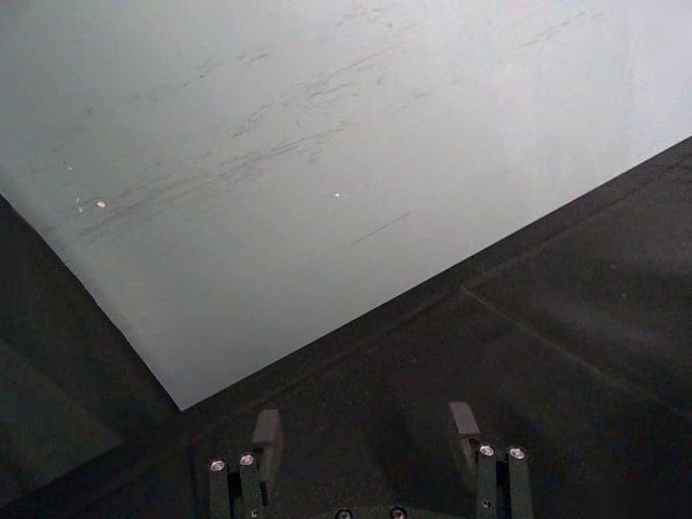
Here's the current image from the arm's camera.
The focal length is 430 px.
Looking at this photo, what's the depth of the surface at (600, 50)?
Approx. 811 mm.
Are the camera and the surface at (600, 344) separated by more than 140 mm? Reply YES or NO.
YES.
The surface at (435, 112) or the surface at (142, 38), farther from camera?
The surface at (435, 112).
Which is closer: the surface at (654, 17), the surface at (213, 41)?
The surface at (213, 41).
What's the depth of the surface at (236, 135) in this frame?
Approx. 641 mm.
